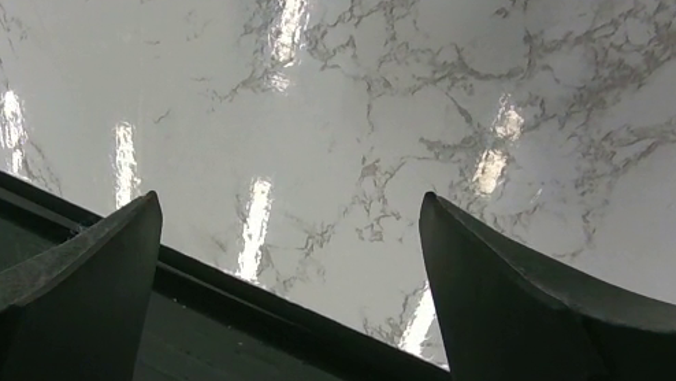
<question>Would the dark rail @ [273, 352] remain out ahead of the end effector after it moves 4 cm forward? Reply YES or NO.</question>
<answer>NO</answer>
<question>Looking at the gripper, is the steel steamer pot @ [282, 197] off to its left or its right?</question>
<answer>I can't see the steel steamer pot here.</answer>
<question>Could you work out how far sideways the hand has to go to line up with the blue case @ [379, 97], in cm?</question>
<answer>This photo doesn't show any blue case.</answer>
